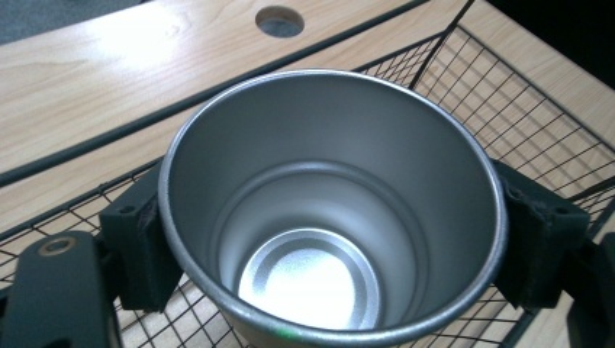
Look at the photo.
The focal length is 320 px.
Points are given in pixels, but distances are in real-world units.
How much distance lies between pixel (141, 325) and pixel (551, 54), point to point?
Approx. 46 cm.
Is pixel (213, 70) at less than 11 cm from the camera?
No.
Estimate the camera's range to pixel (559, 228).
Approx. 6 cm.
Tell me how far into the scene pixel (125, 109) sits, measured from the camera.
Approx. 24 cm.
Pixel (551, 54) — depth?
Approx. 35 cm.
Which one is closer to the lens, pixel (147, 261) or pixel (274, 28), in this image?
Pixel (147, 261).
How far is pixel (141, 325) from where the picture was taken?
Approx. 17 cm.
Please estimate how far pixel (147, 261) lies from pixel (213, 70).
Approx. 24 cm.
